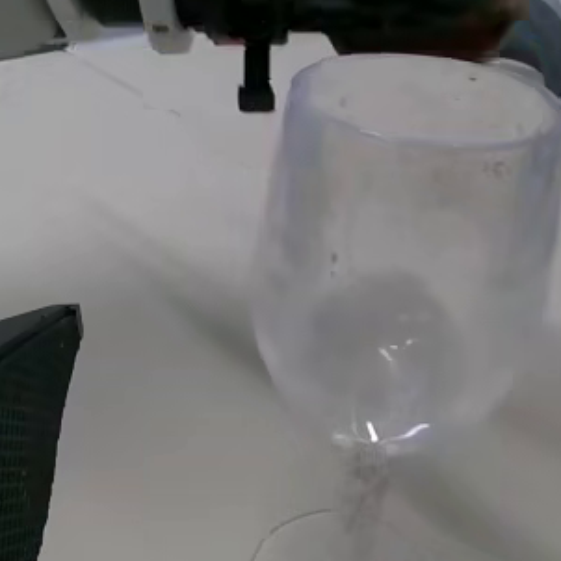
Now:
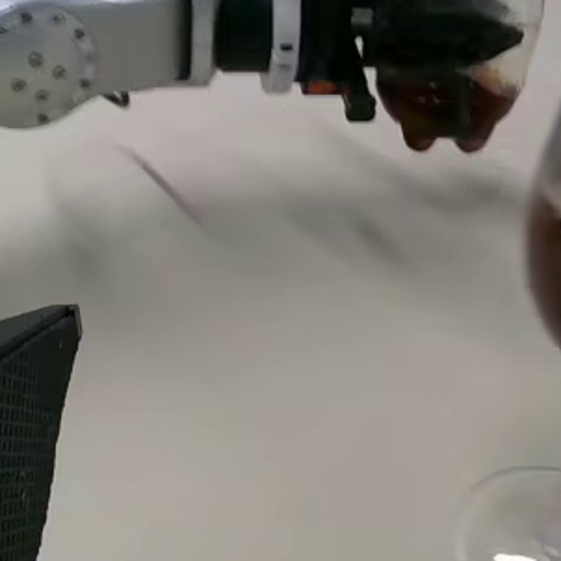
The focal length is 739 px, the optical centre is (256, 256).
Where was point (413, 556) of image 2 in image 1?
out of view
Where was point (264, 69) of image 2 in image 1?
moved
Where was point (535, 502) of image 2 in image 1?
[316, 545]
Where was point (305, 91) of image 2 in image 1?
moved
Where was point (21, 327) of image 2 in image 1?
on the gripper
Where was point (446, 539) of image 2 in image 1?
out of view
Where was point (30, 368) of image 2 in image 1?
on the gripper
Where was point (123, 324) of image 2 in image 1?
out of view
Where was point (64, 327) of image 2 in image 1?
on the gripper
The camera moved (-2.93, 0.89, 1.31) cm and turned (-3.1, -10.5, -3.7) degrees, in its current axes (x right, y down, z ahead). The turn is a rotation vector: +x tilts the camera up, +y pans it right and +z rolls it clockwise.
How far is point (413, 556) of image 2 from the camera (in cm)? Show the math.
In image 1: out of view, so can't triangulate
Depth by eye: about 22.3 cm
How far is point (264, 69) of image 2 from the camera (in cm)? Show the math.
In image 1: it moved, so can't triangulate
Depth by eye: about 32.3 cm
